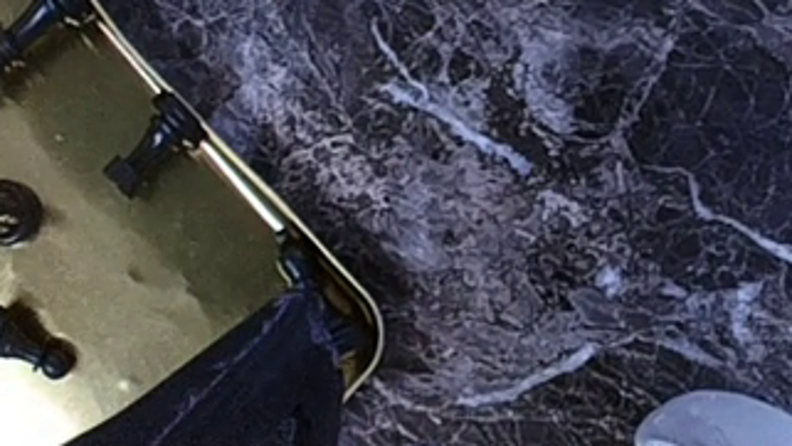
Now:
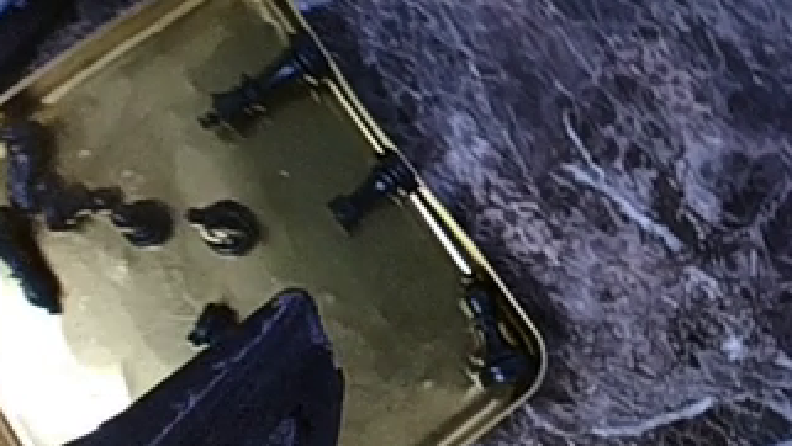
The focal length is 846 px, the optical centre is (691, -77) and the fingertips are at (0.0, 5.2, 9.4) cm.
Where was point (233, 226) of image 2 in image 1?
[1, 210]
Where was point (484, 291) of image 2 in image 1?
[301, 251]
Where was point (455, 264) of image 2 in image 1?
[264, 222]
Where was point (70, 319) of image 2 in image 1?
out of view
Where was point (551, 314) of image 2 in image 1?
[387, 267]
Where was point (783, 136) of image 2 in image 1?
[638, 22]
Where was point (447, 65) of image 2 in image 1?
out of view
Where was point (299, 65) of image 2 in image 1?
[54, 5]
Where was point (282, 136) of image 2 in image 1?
[54, 94]
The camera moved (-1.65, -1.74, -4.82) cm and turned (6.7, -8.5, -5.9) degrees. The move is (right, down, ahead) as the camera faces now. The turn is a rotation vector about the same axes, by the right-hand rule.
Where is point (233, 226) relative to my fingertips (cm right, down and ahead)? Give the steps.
Same point in image 1: (1, 210)
Lens distortion: too large to triangulate
Depth ≈ 22.7 cm
Right of the camera ≈ -14.3 cm
Down from the camera ≈ 9.5 cm
From the fingertips = (right, down, depth) - fingertips = (-14.3, 9.5, 22.7) - (0.0, 5.2, 9.4) = (-14.3, 4.3, 13.3) cm
Between the fingers? no
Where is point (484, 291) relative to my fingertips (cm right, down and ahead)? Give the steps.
Same point in image 1: (301, 251)
Lens distortion: too large to triangulate
Depth ≈ 24.1 cm
Right of the camera ≈ -6.4 cm
Down from the camera ≈ 11.5 cm
From the fingertips = (right, down, depth) - fingertips = (-6.4, 11.5, 24.1) - (0.0, 5.2, 9.4) = (-6.4, 6.3, 14.7) cm
Between the fingers? no
